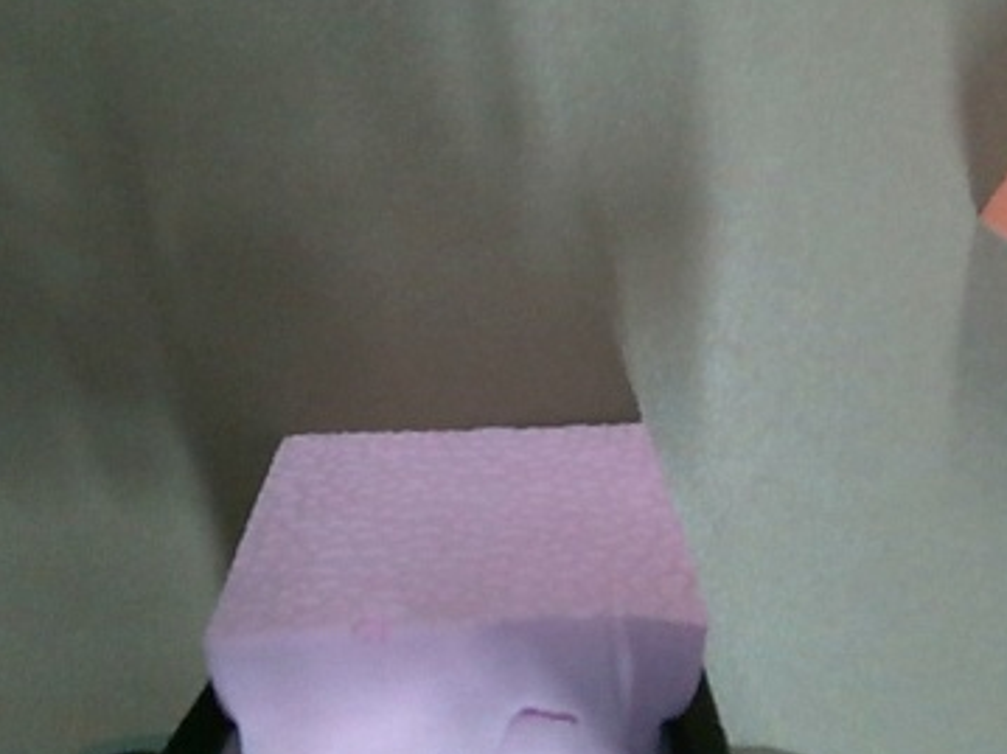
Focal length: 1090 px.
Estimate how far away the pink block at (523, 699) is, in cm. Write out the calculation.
True span ≈ 5.6 cm
Opposite edges: (222, 699), (688, 699)
Span in pixels = 688 - 222 = 466 px
Distance from the camera = focal length * true span / span in pixels = 1090 * 5.6 / 466 = 13.1 cm
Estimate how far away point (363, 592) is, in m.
0.13
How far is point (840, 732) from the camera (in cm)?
20.7
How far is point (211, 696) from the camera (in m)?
0.13
